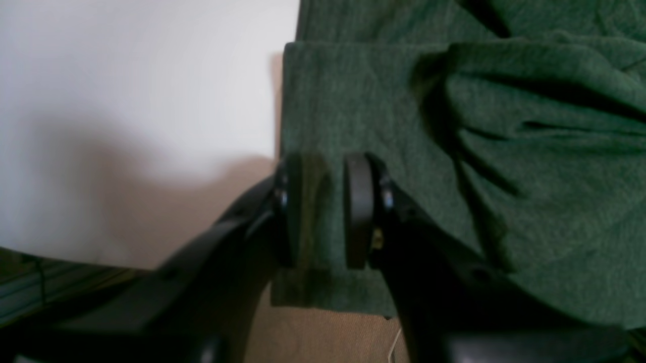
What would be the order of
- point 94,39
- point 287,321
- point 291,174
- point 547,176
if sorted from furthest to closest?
1. point 287,321
2. point 94,39
3. point 547,176
4. point 291,174

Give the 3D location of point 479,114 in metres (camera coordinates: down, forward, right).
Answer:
(-0.029, 0.115, 0.064)

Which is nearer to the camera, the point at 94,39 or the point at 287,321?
the point at 94,39

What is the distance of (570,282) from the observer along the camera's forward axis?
130mm

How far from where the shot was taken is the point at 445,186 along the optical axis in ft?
0.441

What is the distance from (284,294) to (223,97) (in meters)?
0.110

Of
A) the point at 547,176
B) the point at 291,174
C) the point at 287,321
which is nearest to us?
the point at 291,174

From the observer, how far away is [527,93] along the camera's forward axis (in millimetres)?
114

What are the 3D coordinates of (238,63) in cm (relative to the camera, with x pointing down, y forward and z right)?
(-6.4, 14.5, -4.7)

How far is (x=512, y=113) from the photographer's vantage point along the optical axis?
0.383 feet

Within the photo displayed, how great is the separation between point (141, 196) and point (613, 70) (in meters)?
0.235

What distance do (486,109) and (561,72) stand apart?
0.027 meters

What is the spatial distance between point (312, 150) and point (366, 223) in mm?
61

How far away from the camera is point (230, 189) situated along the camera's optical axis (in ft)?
0.493

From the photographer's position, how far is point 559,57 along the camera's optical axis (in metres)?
0.100

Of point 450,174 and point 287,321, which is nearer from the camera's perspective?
point 450,174

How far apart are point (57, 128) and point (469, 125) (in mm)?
234

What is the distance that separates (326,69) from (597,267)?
16.0cm

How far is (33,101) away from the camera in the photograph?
0.170 m

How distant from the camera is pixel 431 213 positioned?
0.135 metres

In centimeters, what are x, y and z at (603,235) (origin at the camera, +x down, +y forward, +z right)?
(2.4, 12.6, 12.9)

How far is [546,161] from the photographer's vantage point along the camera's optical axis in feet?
0.410
